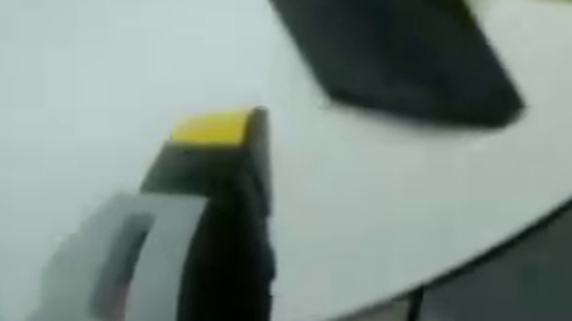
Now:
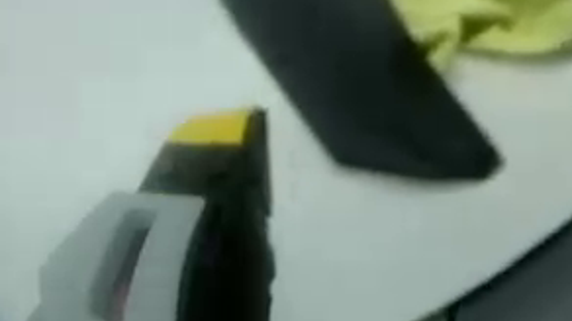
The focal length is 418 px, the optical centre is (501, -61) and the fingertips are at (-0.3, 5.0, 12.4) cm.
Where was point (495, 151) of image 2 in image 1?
[518, 94]
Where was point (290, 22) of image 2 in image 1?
out of view
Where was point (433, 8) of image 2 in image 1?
out of view
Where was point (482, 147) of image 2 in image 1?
[504, 88]
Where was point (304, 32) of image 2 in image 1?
out of view
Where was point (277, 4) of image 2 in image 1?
out of view
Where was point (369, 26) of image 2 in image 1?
out of view
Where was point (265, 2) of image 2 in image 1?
out of view
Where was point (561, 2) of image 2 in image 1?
out of view
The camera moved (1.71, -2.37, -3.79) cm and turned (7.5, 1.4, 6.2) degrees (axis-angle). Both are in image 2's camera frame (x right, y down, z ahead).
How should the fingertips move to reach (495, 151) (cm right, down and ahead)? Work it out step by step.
Match in image 1: (518, 94)
Lens distortion: too large to triangulate
Depth ~ 24.5 cm
Right of the camera ~ -0.4 cm
Down from the camera ~ 13.7 cm
Offset = (right, down, depth) - fingertips = (-0.4, 13.7, 24.5) - (-0.3, 5.0, 12.4) = (-0.1, 8.7, 12.1) cm
Between the fingers? no
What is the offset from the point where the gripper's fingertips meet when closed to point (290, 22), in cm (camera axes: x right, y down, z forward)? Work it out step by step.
Match in image 1: out of view, so can't triangulate
Depth ~ 25.3 cm
Right of the camera ~ -14.2 cm
Down from the camera ~ 5.6 cm
Offset = (right, down, depth) - fingertips = (-14.2, 5.6, 25.3) - (-0.3, 5.0, 12.4) = (-13.9, 0.6, 12.9) cm
Between the fingers? no
